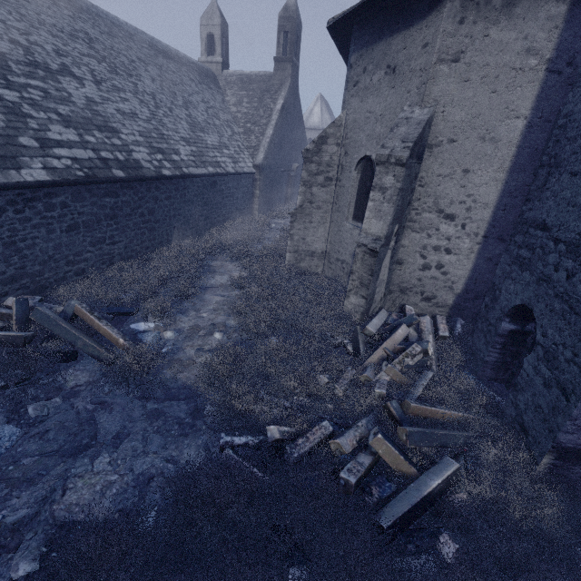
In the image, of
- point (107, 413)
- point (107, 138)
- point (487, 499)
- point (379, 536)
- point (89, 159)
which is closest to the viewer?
point (379, 536)

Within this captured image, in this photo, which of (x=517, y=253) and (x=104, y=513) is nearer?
(x=104, y=513)

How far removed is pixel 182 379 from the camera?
5203 millimetres

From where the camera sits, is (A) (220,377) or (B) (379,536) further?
(A) (220,377)

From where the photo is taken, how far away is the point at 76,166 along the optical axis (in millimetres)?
7270

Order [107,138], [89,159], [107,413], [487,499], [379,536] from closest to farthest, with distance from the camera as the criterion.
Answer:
[379,536]
[487,499]
[107,413]
[89,159]
[107,138]

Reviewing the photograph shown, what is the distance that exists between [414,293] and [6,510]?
8214 mm

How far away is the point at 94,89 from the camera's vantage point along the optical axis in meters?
9.59

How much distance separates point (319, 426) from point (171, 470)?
2.04m

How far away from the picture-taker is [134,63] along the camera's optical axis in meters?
12.9

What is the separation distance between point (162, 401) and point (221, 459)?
1578mm

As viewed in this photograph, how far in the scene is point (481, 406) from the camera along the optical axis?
15.8ft

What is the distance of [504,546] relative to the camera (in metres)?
3.11

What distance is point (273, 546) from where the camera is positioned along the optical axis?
292cm

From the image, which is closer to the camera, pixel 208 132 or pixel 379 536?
pixel 379 536

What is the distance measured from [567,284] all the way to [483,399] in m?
2.19

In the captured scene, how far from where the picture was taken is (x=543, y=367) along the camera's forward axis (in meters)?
4.14

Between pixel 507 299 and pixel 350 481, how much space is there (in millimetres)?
4545

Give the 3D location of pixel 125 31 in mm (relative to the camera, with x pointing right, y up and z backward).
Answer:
(-8020, 12616, -14141)

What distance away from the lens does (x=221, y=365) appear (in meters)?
5.16

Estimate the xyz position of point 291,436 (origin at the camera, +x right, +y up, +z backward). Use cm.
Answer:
(2, -206, -410)

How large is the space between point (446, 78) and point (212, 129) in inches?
500

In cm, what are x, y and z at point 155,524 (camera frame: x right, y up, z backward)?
(-149, -259, -322)
